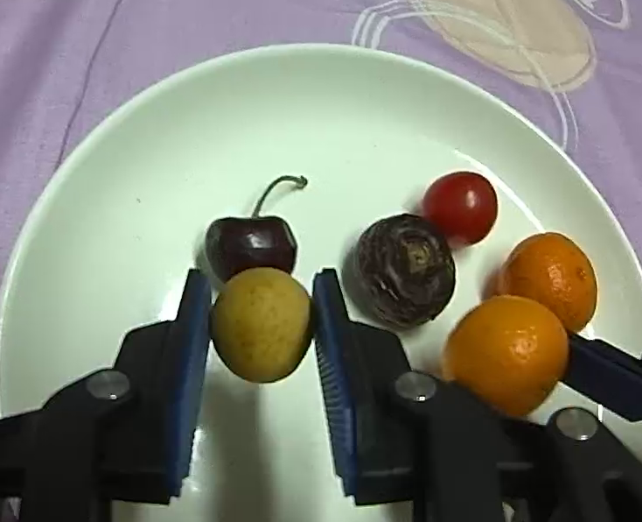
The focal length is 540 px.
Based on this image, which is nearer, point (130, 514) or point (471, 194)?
point (130, 514)

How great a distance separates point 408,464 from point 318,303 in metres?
0.04

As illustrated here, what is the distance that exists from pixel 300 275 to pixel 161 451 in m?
0.13

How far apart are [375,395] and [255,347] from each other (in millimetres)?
33

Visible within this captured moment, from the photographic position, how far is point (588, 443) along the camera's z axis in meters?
0.07

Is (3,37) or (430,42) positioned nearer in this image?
(3,37)

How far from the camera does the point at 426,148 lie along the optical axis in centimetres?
23.5

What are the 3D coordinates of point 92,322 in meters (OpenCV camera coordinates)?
(-0.070, 0.021, 0.156)

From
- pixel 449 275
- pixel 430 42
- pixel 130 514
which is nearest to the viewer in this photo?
pixel 130 514

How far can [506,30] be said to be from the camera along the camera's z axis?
0.32m

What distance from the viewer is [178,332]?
9.9 centimetres

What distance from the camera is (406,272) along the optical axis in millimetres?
187

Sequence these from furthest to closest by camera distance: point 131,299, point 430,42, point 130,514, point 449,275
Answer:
point 430,42 > point 449,275 > point 131,299 > point 130,514

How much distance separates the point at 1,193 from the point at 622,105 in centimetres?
37.8

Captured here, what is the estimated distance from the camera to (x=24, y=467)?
0.07m

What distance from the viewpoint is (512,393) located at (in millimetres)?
152

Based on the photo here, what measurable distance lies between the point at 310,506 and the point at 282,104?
151 millimetres

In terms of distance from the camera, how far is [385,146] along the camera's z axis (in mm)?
229

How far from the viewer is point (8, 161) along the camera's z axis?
0.18 metres

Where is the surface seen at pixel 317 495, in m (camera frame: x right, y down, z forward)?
(0.001, 0.079, 0.169)

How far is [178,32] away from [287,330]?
180 millimetres

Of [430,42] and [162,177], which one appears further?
[430,42]

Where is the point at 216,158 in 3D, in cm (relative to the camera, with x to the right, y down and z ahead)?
(-3.9, -3.7, 19.4)
